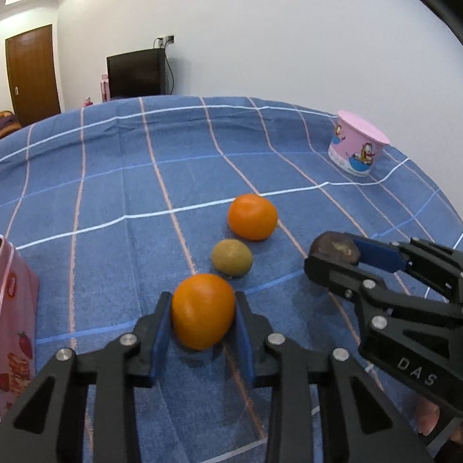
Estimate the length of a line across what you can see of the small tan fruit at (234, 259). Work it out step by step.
True size ≈ 2.8 cm
Edge pixels: (213, 249), (251, 267)
Size in pixels = √((251 - 213)² + (267 - 249)²) = 42 px
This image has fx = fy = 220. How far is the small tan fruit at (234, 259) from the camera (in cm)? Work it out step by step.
Depth = focal length · true size / size in pixels = 220 · 2.8 / 42 = 14.7 cm
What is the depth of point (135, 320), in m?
0.122
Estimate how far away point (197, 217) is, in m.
0.187
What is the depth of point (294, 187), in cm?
22.9
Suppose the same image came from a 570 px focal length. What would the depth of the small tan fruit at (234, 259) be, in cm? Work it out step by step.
Depth = focal length · true size / size in pixels = 570 · 2.8 / 42 = 38.0 cm
